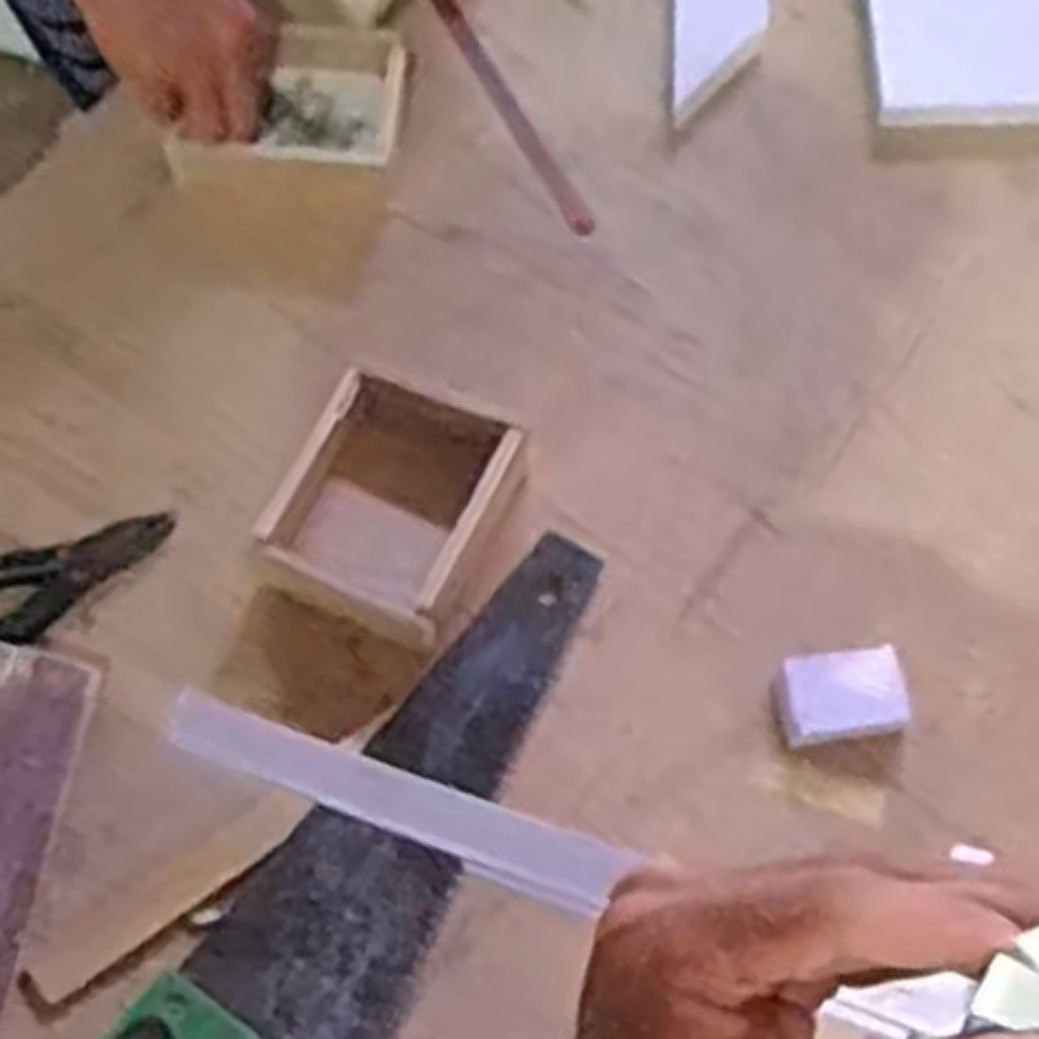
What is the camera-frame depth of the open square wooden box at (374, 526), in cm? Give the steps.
Edges: (457, 395), (333, 614)
Actual size parallel to the image plane ≈ 13.3 cm
Apparent size = √((457 − 333)² + (614 − 395)²) = 252 px
Focal length ≈ 1540 px
Depth = focal length × actual size ÷ apparent size = 1540 × 13.3 ÷ 252 = 81.3 cm
